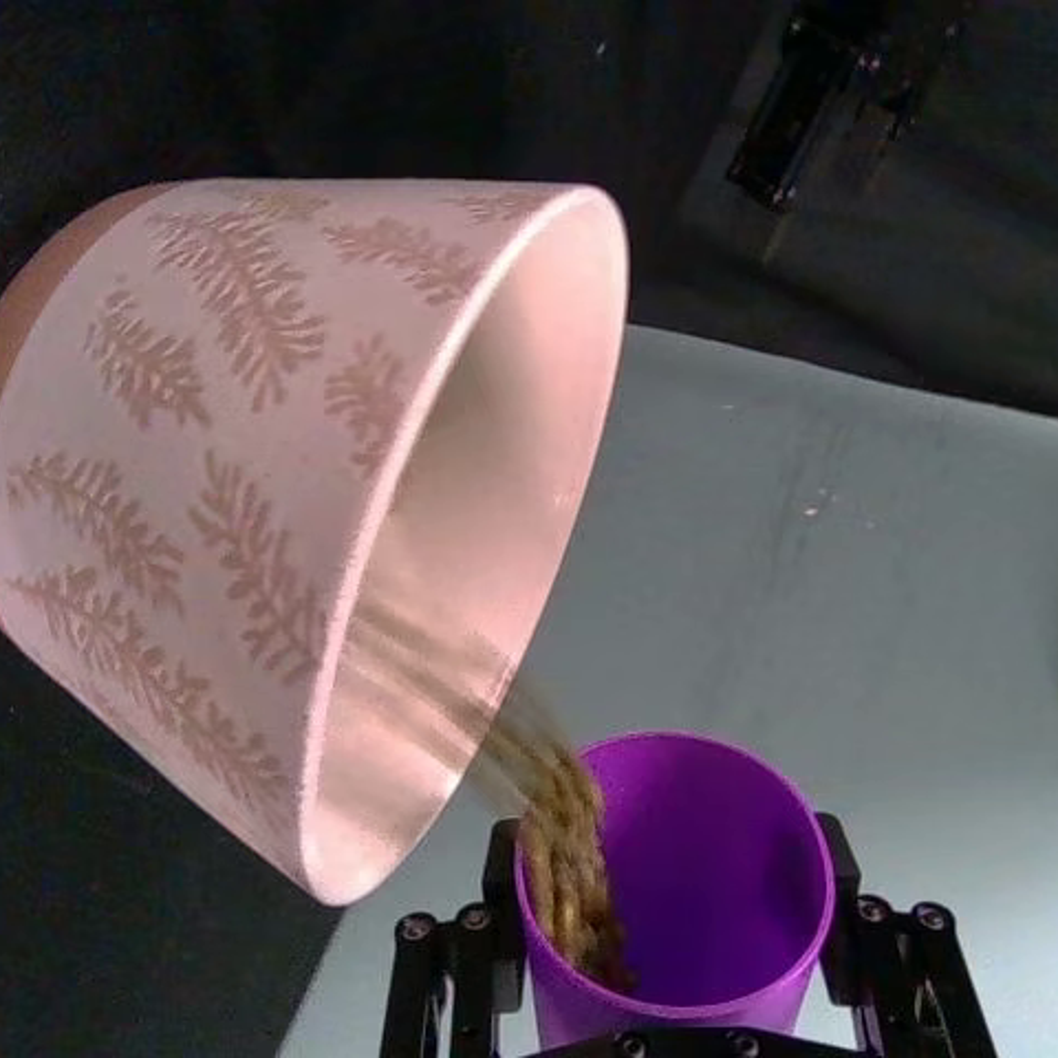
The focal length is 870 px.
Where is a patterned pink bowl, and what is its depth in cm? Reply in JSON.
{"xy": [234, 508], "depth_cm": 10.8}
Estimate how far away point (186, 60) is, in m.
0.149
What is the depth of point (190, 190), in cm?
14.1
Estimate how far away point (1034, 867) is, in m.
0.725
